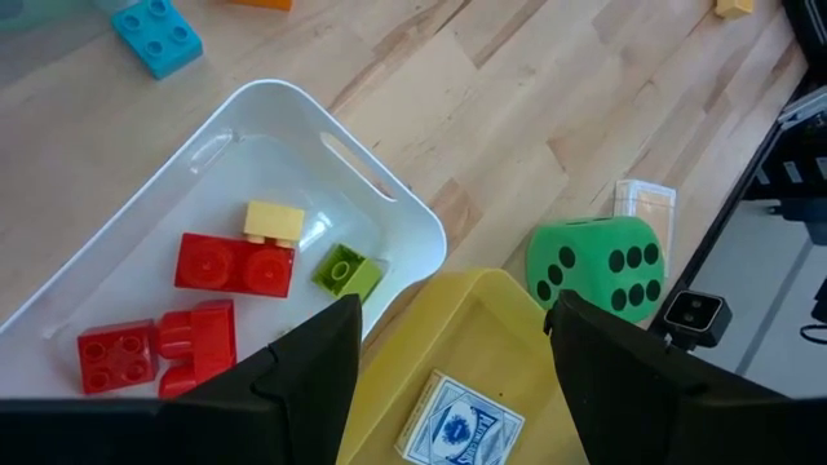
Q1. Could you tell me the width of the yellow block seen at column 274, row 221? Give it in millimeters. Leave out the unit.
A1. 20

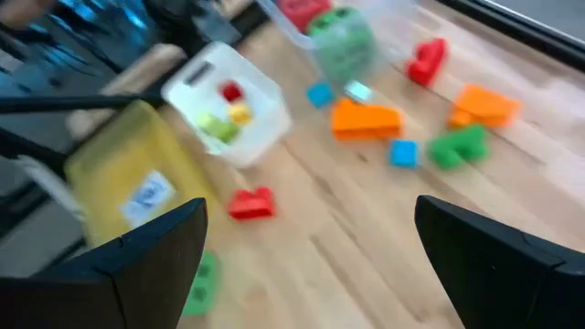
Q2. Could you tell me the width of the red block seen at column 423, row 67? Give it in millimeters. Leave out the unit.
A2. 40

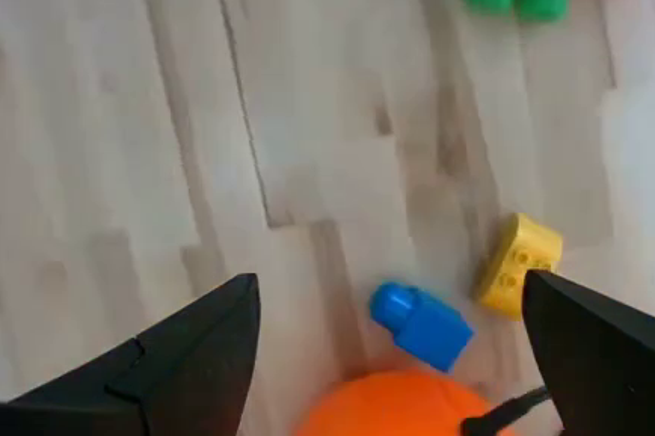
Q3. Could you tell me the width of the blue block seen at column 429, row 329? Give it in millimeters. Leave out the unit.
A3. 35

